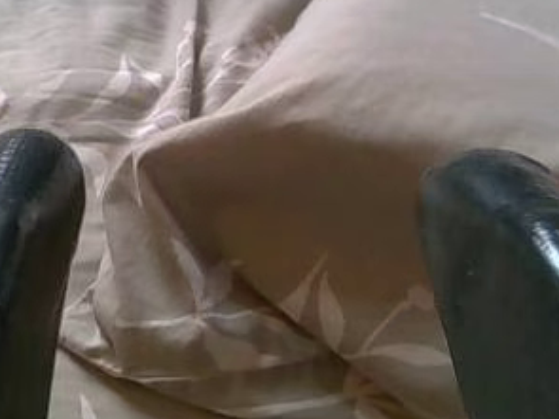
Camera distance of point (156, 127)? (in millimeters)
423 mm

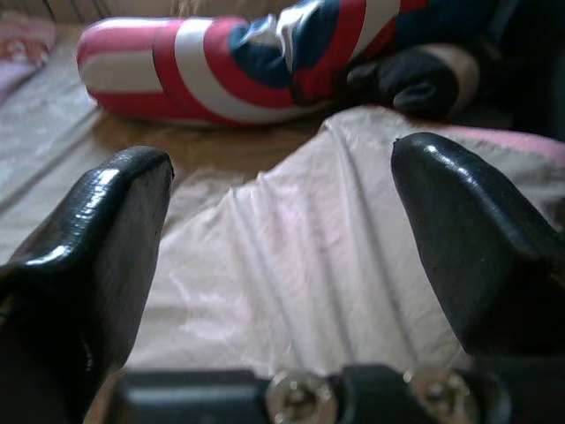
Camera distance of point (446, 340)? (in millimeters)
278 mm

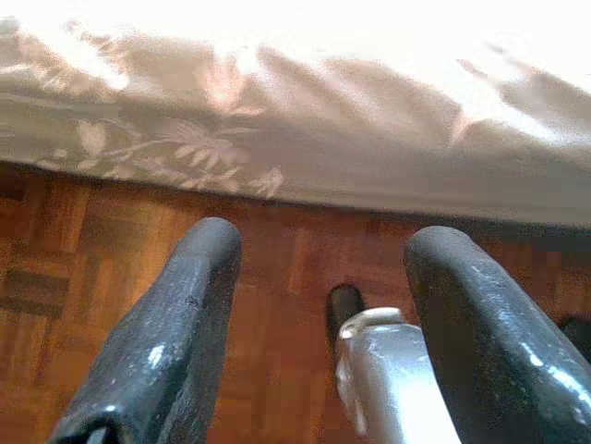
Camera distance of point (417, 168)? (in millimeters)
308 mm

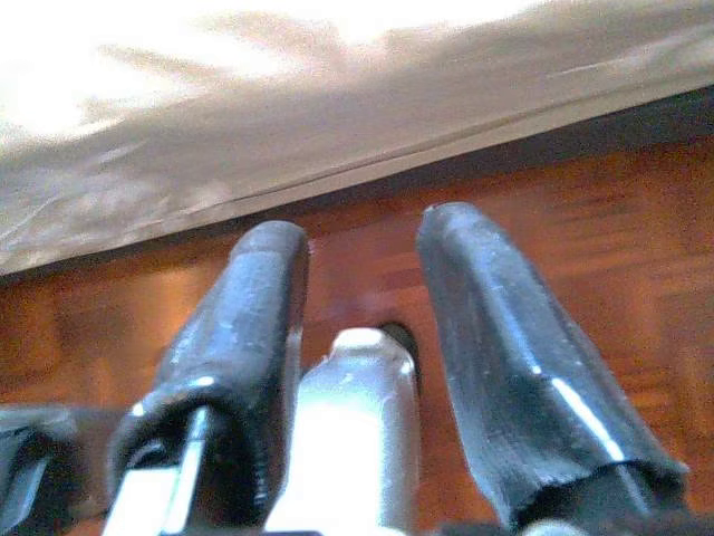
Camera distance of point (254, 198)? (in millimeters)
449 mm

